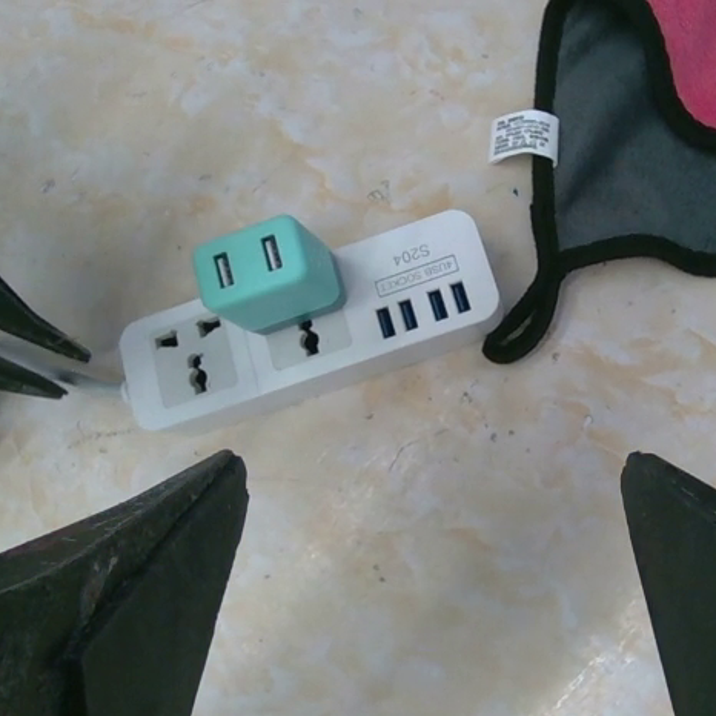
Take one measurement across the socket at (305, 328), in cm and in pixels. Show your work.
Physical size ≈ 15.7 cm
Edge pixels: (126, 389), (489, 267)
Apparent size = √((489 − 126)² + (389 − 267)²) = 383 px
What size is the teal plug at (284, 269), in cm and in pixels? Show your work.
Physical size ≈ 4.8 cm
Edge pixels: (201, 299), (330, 254)
Apparent size = √((330 − 201)² + (299 − 254)²) = 137 px
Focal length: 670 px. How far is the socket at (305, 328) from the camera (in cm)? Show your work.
Distance from the camera = focal length × physical size ÷ apparent size = 670 × 15.7 ÷ 383 = 27.5 cm
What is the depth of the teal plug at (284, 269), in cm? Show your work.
Distance from the camera = focal length × physical size ÷ apparent size = 670 × 4.8 ÷ 137 = 23.5 cm
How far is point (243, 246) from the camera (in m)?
0.226
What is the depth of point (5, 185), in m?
0.333
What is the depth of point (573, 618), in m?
0.266
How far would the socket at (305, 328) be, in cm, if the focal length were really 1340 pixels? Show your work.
Distance from the camera = focal length × physical size ÷ apparent size = 1340 × 15.7 ÷ 383 = 54.9 cm
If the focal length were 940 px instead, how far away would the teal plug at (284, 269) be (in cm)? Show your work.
Distance from the camera = focal length × physical size ÷ apparent size = 940 × 4.8 ÷ 137 = 32.9 cm
